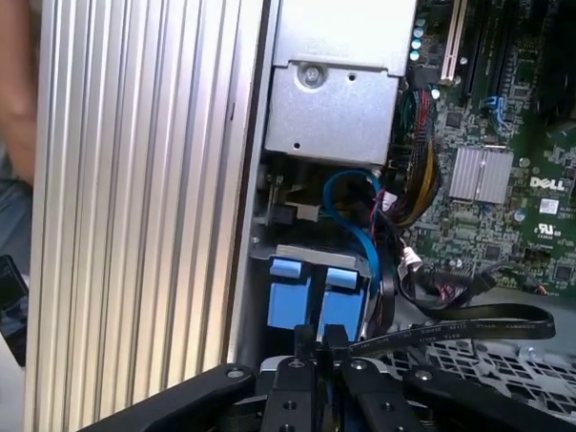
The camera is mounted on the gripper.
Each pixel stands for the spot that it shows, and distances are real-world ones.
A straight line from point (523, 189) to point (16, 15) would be 59.4 cm long.
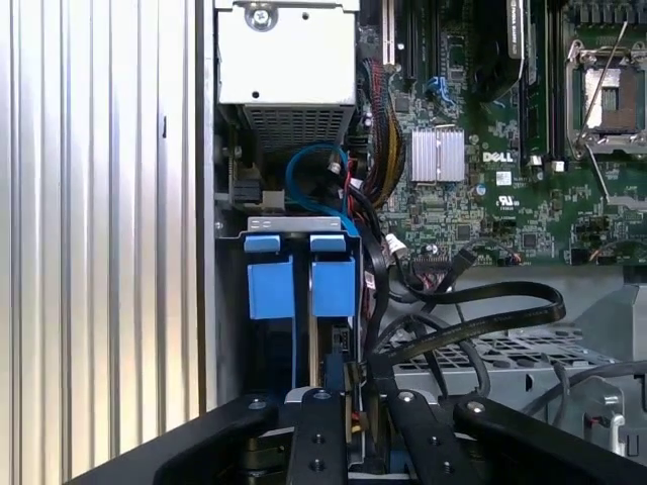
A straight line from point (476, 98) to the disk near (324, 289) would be 23.8 cm long.
